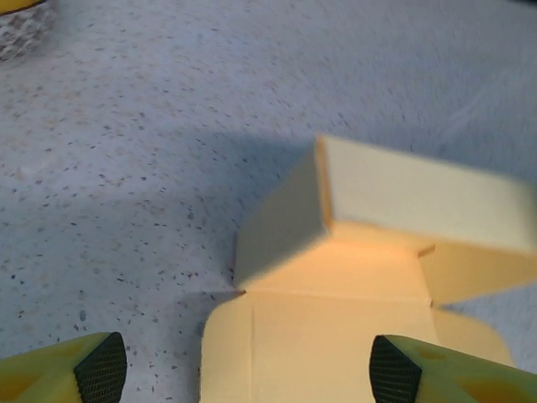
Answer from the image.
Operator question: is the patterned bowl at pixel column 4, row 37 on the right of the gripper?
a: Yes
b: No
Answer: b
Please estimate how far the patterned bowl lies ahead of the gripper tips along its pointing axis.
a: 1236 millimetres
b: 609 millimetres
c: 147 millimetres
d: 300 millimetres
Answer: c
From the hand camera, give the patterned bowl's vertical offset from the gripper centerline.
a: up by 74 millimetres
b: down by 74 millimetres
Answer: a
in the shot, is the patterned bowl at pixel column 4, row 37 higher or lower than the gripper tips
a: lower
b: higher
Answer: b
